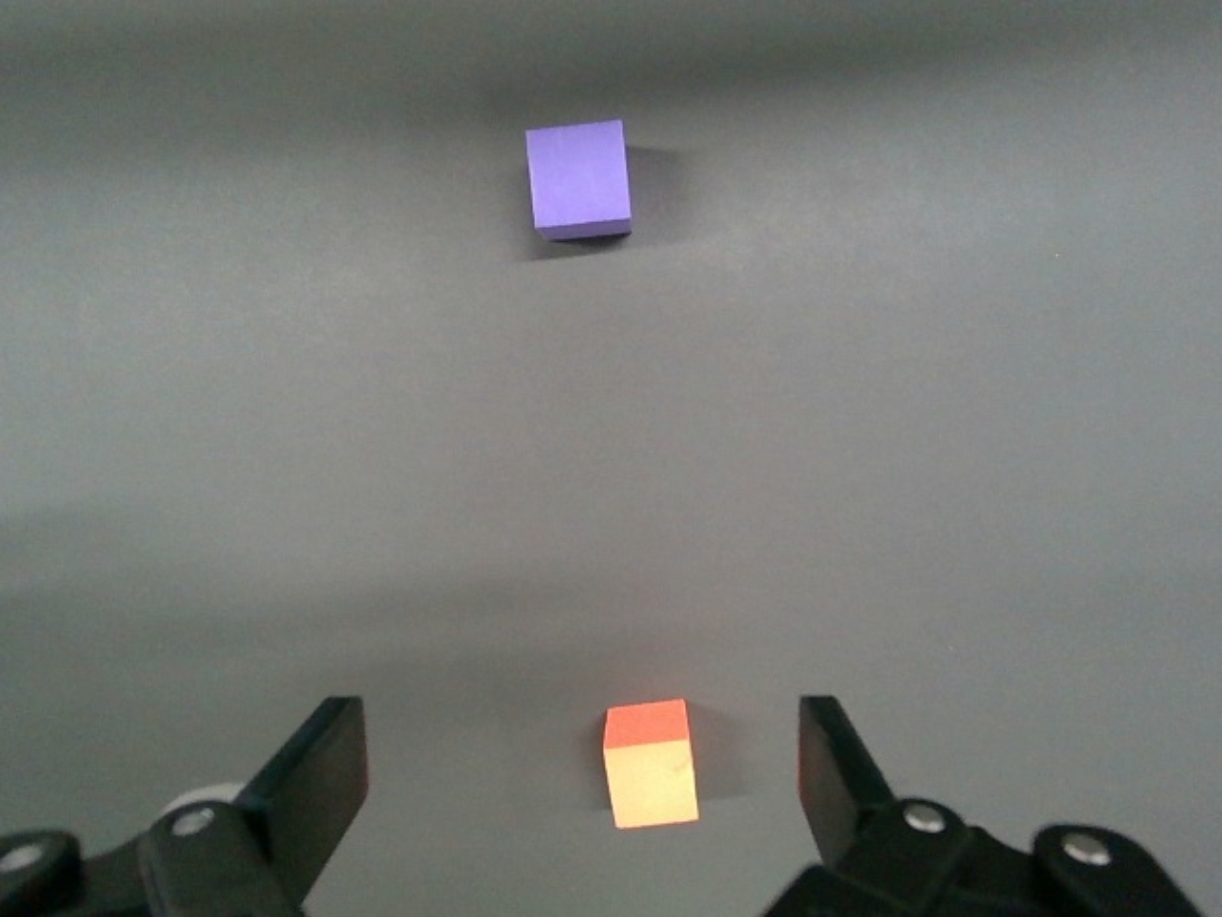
Distance of the purple block near 579,161 from the lens? Roughly is fine.
45cm
The orange block near 646,740 — how wide is it in reality? Roughly is fine.
6cm
Measure how far the purple block near 579,161 and the orange block near 646,740 are from each other. Roughly is fine.
39cm
